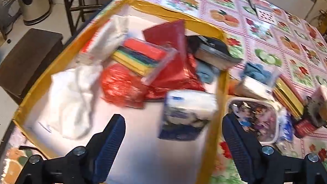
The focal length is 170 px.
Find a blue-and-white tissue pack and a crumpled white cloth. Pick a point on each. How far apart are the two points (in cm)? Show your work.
Blue-and-white tissue pack: at (186, 114), depth: about 16.3 cm
Crumpled white cloth: at (74, 98), depth: about 17.5 cm
Difference across the image: about 12.9 cm
Depth difference = 17.5 - 16.3 = 1.2 cm
Straight-line distance = sqrt(difference across the image^2 + depth difference^2) = sqrt(12.9^2 + 1.2^2) = 13.0 cm
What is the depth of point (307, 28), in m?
0.591
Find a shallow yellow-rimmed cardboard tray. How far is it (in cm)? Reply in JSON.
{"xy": [216, 139], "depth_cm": 18.6}
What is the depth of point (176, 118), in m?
0.167
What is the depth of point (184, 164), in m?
0.191
